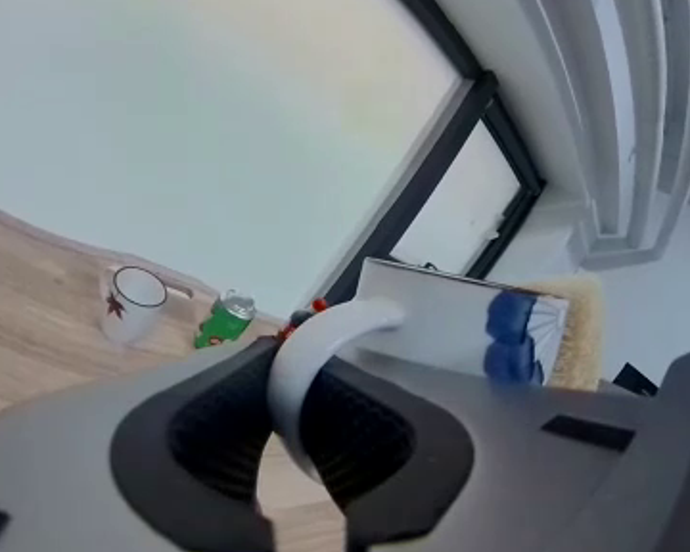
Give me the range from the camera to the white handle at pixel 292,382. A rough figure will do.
0.10 m, roughly.
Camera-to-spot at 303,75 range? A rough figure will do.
That's 0.70 m.
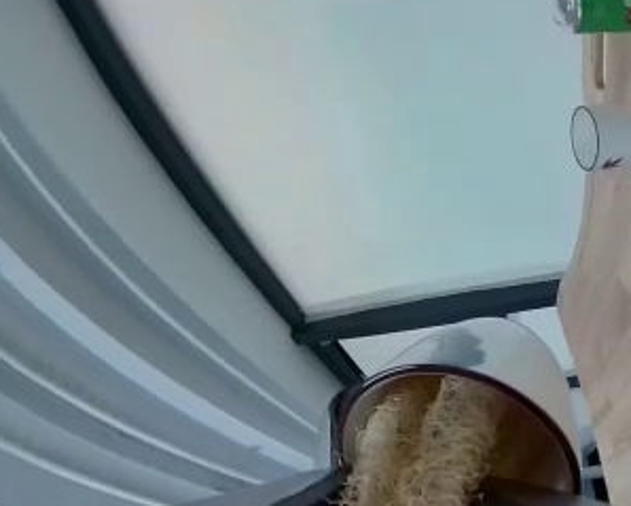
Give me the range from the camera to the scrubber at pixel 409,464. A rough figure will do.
0.08 m, roughly.
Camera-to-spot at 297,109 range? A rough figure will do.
That's 0.86 m.
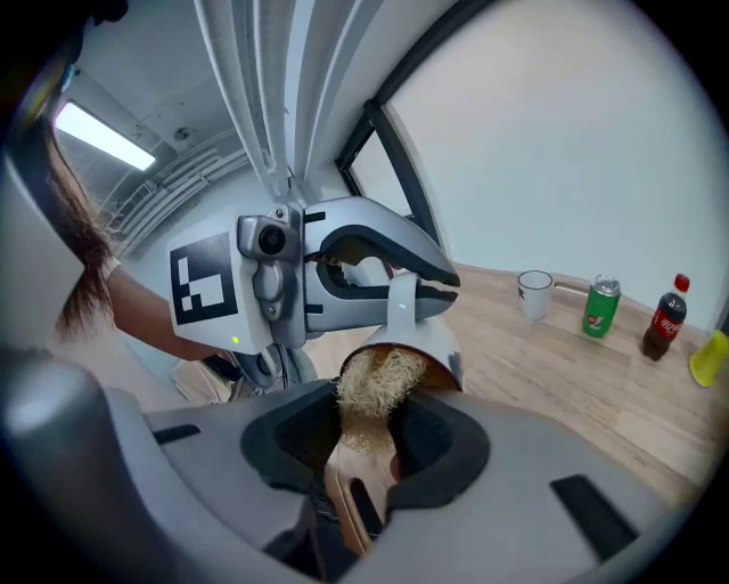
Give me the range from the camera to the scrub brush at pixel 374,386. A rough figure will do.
0.07 m, roughly.
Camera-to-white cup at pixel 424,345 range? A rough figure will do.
That's 0.10 m.
